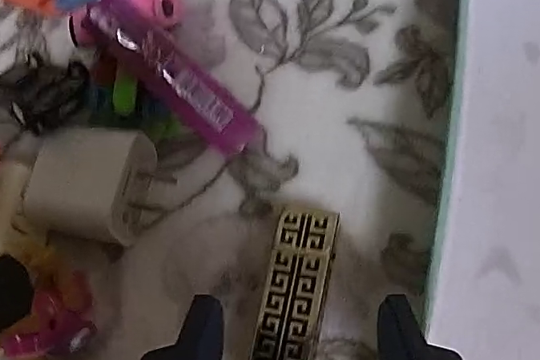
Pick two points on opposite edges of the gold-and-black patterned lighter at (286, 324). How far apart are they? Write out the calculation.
Actual span ≈ 2.0 cm
Opposite edges: (258, 318), (318, 331)
Span in the image = √((318 - 258)² + (331 - 318)²) = 61 px
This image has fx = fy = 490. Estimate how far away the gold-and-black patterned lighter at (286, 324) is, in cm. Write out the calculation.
Distance from the camera = focal length · actual span / span in the image = 490 · 2.0 / 61 = 16.1 cm
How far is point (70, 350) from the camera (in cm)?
15.6
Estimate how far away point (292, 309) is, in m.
0.156
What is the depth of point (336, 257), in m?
0.175
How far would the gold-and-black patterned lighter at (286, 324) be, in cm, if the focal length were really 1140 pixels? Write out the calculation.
Distance from the camera = focal length · actual span / span in the image = 1140 · 2.0 / 61 = 37.4 cm
